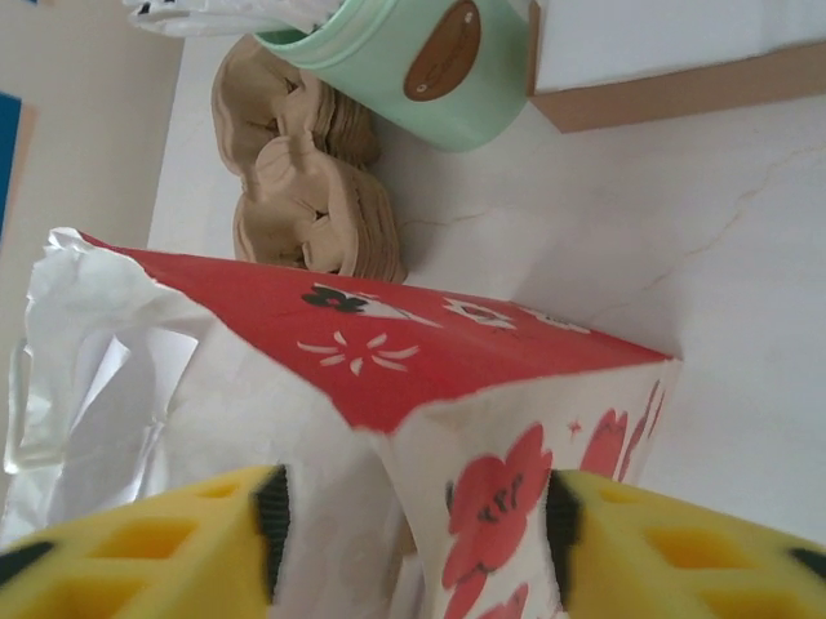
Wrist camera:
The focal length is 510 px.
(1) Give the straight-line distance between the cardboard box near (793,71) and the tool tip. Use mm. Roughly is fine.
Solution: around 261 mm
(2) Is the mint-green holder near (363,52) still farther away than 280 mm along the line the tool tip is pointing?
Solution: no
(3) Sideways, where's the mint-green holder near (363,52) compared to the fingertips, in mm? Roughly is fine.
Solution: 27 mm to the left
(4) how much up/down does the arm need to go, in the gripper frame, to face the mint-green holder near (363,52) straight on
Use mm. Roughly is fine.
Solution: 74 mm up
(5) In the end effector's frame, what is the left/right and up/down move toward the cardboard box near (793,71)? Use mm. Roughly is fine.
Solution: 171 mm to the right, 66 mm up
